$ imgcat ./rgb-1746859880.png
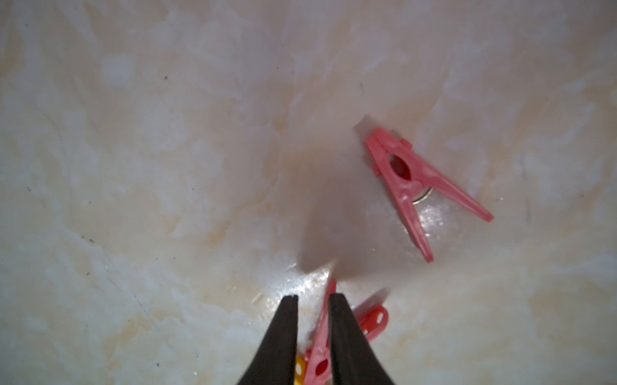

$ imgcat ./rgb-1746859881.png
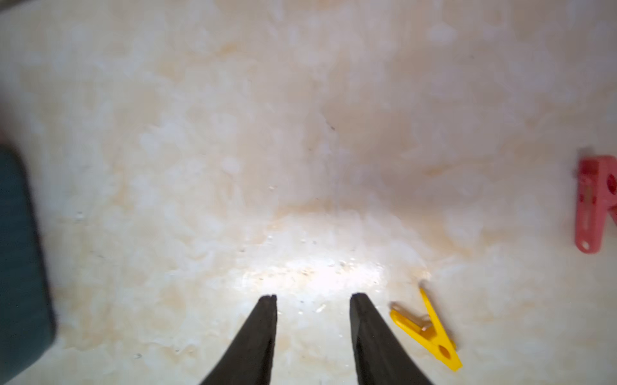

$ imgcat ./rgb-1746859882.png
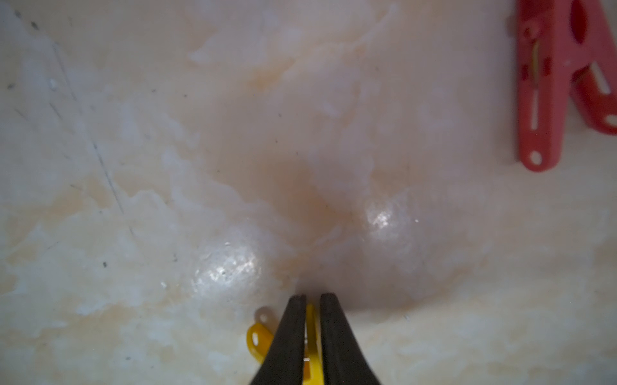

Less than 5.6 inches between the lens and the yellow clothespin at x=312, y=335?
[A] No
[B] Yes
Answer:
B
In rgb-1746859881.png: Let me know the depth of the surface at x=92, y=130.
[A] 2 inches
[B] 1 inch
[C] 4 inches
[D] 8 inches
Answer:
D
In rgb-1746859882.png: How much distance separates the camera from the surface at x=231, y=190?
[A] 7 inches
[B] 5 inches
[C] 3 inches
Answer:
C
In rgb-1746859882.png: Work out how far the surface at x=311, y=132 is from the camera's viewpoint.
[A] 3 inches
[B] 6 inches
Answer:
A
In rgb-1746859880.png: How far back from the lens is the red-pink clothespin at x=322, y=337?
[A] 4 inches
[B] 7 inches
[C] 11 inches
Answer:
A
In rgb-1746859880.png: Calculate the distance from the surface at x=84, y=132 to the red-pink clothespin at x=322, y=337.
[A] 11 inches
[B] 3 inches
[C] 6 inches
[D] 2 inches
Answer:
C
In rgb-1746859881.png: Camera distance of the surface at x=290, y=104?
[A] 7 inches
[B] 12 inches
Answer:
A
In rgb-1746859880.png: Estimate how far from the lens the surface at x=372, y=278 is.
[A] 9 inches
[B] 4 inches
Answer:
B
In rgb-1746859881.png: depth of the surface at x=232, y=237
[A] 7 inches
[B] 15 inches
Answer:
A
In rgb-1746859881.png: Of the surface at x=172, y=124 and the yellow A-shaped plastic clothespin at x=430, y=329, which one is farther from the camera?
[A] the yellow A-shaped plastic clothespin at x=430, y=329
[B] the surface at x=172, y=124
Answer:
B
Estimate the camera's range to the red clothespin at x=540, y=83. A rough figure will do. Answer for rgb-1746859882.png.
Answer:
3 inches
